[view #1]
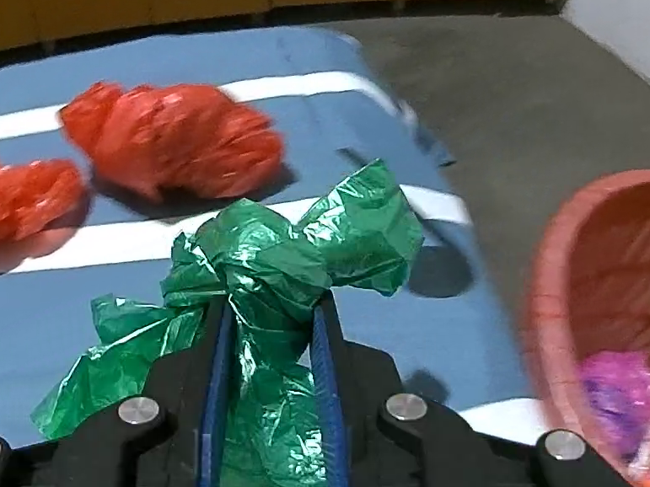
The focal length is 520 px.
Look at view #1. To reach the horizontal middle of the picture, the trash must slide left.
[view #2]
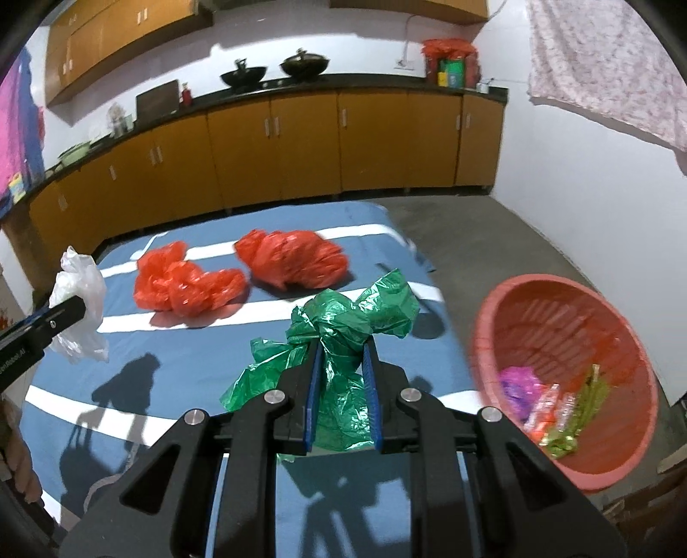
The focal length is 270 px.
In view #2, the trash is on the right.
